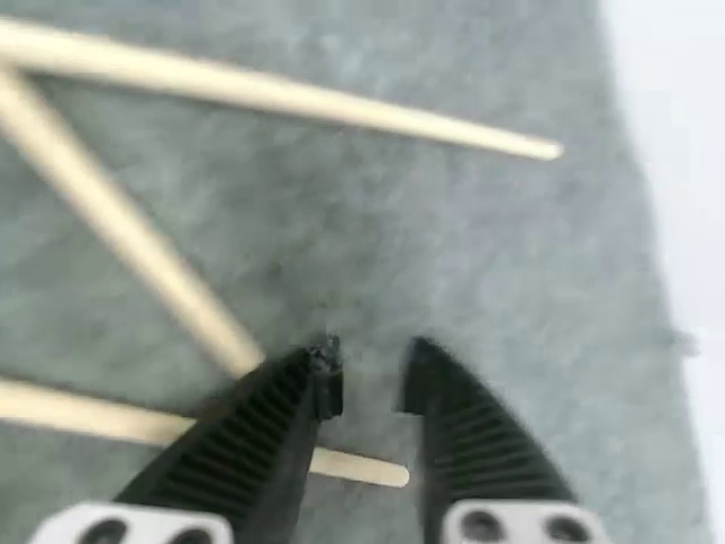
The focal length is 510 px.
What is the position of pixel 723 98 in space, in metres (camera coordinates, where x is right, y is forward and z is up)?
(0.158, 0.222, 0.073)

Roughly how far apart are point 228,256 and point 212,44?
4.5cm

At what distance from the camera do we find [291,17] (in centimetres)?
12.2

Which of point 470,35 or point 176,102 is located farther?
point 470,35

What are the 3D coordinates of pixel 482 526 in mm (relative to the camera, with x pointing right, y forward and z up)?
(18, 76, -38)

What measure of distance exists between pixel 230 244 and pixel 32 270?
0.125 feet

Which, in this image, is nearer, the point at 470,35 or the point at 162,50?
the point at 162,50

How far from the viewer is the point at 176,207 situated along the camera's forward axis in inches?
4.43

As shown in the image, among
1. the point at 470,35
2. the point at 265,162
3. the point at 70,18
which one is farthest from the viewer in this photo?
the point at 470,35

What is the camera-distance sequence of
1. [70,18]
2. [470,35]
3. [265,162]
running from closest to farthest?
1. [70,18]
2. [265,162]
3. [470,35]

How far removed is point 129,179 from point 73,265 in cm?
2.1

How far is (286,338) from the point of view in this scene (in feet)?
0.404

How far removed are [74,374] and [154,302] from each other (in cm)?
2.0

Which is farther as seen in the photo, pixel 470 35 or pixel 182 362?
pixel 470 35

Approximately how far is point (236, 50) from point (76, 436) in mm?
85

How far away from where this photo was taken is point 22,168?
0.305 ft

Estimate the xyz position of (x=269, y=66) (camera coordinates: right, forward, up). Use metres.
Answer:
(-0.020, 0.117, 0.046)

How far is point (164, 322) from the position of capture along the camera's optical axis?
0.107 metres

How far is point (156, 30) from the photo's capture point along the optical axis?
0.337ft

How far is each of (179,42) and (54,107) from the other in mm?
27

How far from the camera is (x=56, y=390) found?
0.095 metres

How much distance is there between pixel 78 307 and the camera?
9.8cm

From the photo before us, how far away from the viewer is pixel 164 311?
0.107 metres
